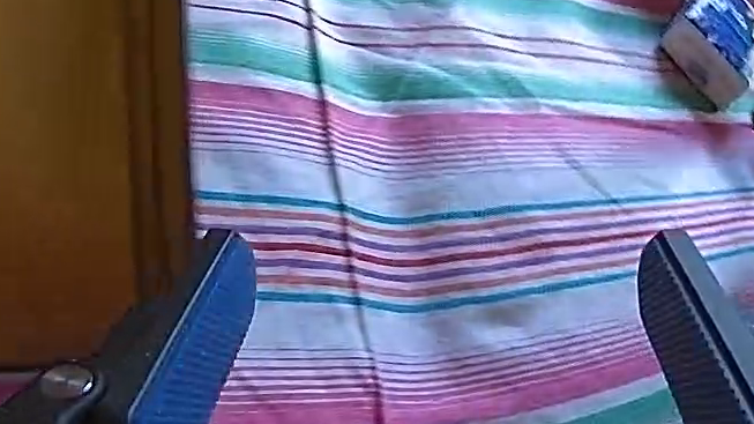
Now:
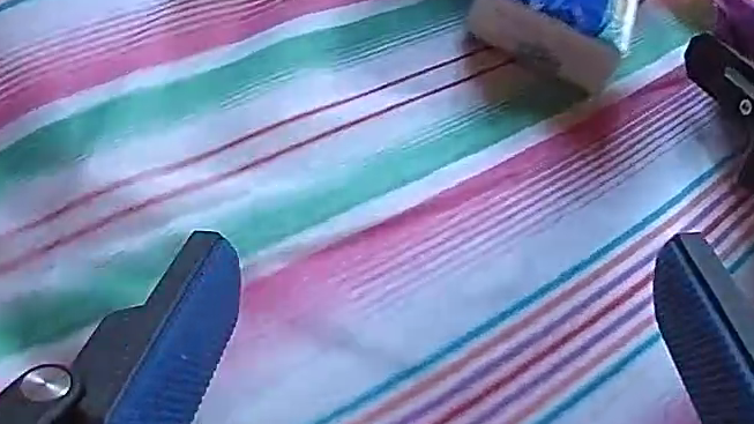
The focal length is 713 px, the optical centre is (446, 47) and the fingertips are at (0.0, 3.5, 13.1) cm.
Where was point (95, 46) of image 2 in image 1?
out of view
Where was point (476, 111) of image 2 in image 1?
[657, 88]
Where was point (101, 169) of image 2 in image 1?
[458, 16]
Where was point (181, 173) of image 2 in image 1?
[504, 40]
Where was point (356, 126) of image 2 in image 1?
[597, 63]
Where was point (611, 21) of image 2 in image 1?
[747, 68]
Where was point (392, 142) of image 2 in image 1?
[615, 80]
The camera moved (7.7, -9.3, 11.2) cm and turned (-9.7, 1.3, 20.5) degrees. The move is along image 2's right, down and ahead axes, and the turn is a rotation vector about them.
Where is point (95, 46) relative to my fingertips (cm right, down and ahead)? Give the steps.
In image 1: out of view, so can't triangulate
Depth ≈ 19.5 cm
Right of the camera ≈ -10.5 cm
Down from the camera ≈ 0.0 cm
Offset = (right, down, depth) − fingertips = (-10.5, 0.0, 19.5) − (0.0, 3.5, 13.1) = (-10.5, -3.5, 6.4) cm
If I closed now, would that point be between the fingertips? no
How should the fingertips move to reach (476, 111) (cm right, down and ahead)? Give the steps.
In image 1: (657, 88)
Lens distortion: small
Without the rotation = (657, 88) rotated by (9.7, -1.3, -20.5) degrees = (622, -105)
Disparity in y = -105 − 111 = -216 px
Pixels from centre = -105 − 47 = -152 px
Depth = (focal length × move down − pixels from centre × move ahead) ÷ disparity = (713 × (-9.3) − (-152) × 11.2) ÷ (-216) = (-6630.9 − (-1702.4)) ÷ (-216) = -4928.5 ÷ (-216) = 22.8 cm
Right of the camera = (x − centre x) × depth ÷ focal length = (476 − 446) × 22.8 ÷ 713 = 1.0 cm
Down from the camera = (y − centre y) × depth ÷ focal length = (111 − 47) × 22.8 ÷ 713 = 2.0 cm
Offset = (right, down, depth) − fingertips = (1.0, 2.0, 22.8) − (0.0, 3.5, 13.1) = (1.0, -1.5, 9.7) cm
If I closed now, would that point be between the fingertips? no
